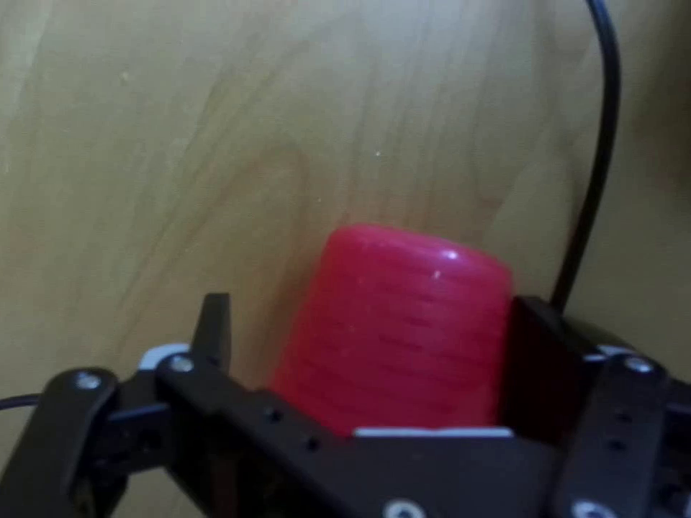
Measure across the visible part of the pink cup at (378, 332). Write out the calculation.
True size ≈ 6.3 cm
Endpoints: (292, 322), (505, 347)
Size in pixels = √((505 − 292)² + (347 − 322)²) = 214 px
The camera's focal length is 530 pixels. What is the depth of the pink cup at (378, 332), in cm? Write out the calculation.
Distance from the camera = focal length × true size / size in pixels = 530 × 6.3 / 214 = 15.6 cm
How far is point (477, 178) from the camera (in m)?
0.195
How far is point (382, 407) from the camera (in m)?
0.142
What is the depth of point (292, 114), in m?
0.191
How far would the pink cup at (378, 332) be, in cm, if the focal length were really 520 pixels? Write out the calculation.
Distance from the camera = focal length × true size / size in pixels = 520 × 6.3 / 214 = 15.3 cm
